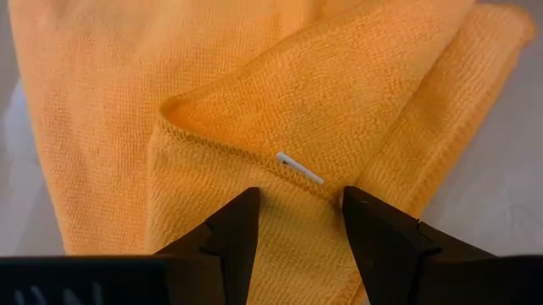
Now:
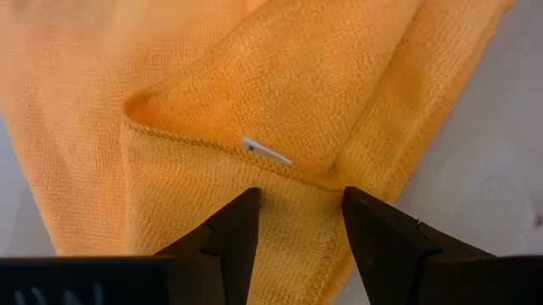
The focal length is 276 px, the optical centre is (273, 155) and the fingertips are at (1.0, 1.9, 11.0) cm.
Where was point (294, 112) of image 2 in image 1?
[324, 128]
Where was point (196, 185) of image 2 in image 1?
[222, 197]
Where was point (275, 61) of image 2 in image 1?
[310, 78]
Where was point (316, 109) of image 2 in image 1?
[346, 127]
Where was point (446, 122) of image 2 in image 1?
[469, 149]
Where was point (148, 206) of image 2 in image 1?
[174, 215]
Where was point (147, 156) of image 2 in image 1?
[176, 162]
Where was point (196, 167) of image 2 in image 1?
[225, 178]
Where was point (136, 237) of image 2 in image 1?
[158, 246]
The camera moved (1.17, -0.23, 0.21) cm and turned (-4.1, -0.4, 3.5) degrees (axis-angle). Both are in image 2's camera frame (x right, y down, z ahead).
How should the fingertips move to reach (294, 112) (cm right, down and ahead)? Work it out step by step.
In image 1: (324, 128)
Lens distortion: small
With the camera's turn undone = (324, 128) rotated by (4.1, 0.4, -3.5) degrees = (324, 105)
Disparity in x = 324 - 294 = 30 px
Pixels from centre = 324 - 273 = 51 px
Depth = (focal length · move right - pixels from centre · move ahead) / disparity = (276 · 1.17 - 51 · 0.21) / 30 = (322.92 - 10.71) / 30 = 312.21 / 30 = 10.4 cm
Right of the camera = (x - centre x) · depth / focal length = (294 - 273) · 10.4 / 276 = 0.8 cm
Down from the camera = (y - centre y) · depth / focal length = (112 - 155) · 10.4 / 276 = -1.6 cm
Offset = (right, down, depth) - fingertips = (0.8, -1.6, 10.4) - (1.0, 1.9, 11.0) = (-0.2, -3.5, -0.6) cm
If I closed now, would that point be between the fingertips? no
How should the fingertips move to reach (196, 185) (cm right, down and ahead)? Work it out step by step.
In image 1: (222, 197)
Lens distortion: small
With the camera's turn undone = (222, 197) rotated by (4.1, 0.4, -3.5) degrees = (226, 180)
Disparity in x = 226 - 196 = 30 px
Pixels from centre = 226 - 273 = -47 px
Depth = (focal length · move right - pixels from centre · move ahead) / disparity = (276 · 1.17 - (-47) · 0.21) / 30 = (322.92 - (-9.87)) / 30 = 332.79 / 30 = 11.1 cm
Right of the camera = (x - centre x) · depth / focal length = (196 - 273) · 11.1 / 276 = -3.1 cm
Down from the camera = (y - centre y) · depth / focal length = (185 - 155) · 11.1 / 276 = 1.2 cm
Offset = (right, down, depth) - fingertips = (-3.1, 1.2, 11.1) - (1.0, 1.9, 11.0) = (-4.1, -0.7, 0.1) cm
If I closed now, would that point be between the fingertips? maybe
